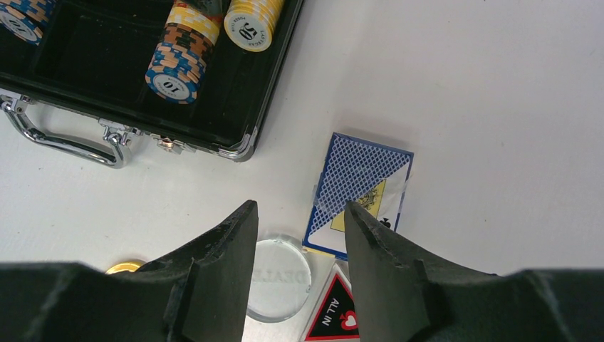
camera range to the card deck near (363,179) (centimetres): 23.2
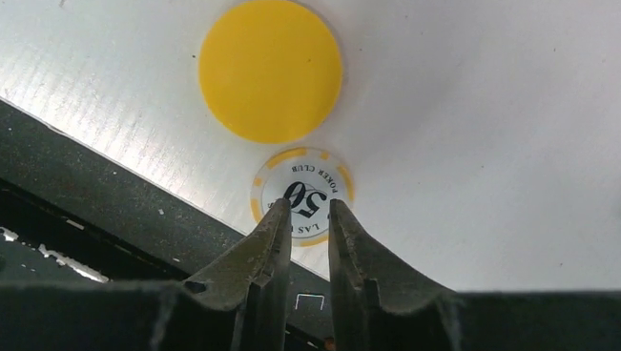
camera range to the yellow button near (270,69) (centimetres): 14.1
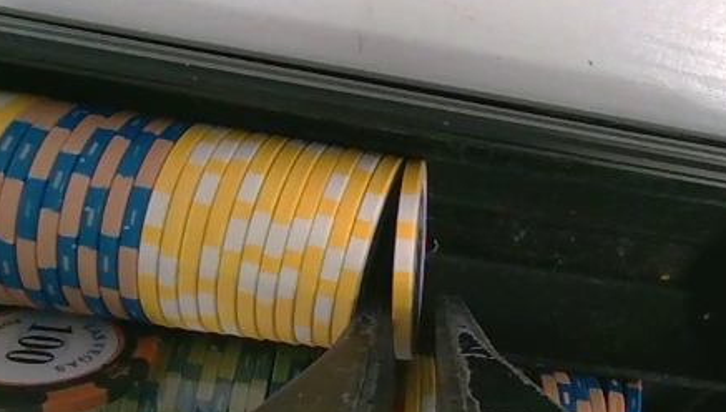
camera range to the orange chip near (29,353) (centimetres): 12.8
